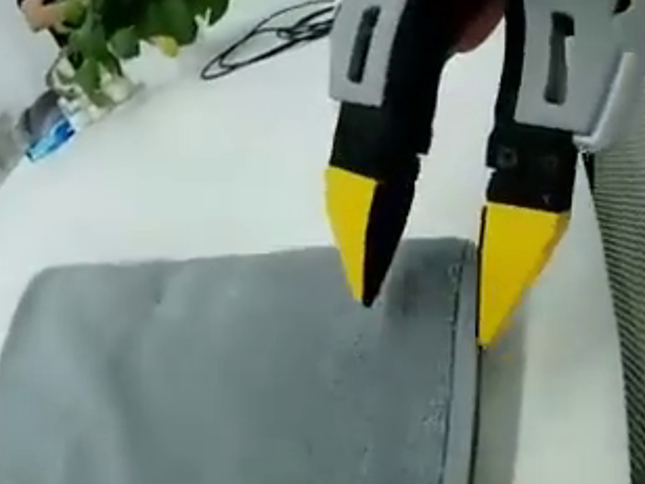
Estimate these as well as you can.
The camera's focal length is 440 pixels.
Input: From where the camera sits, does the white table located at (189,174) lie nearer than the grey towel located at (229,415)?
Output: No.
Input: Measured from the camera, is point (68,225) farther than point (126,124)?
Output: No.
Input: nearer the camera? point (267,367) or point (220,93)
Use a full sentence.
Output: In the comparison between point (267,367) and point (220,93), the closer to the camera is point (267,367).
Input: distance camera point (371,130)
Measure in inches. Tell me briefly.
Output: By my estimate, point (371,130) is 5.6 inches from the camera.
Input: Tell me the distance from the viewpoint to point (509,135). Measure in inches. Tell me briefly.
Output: The distance between the lens and point (509,135) is 4.5 inches.
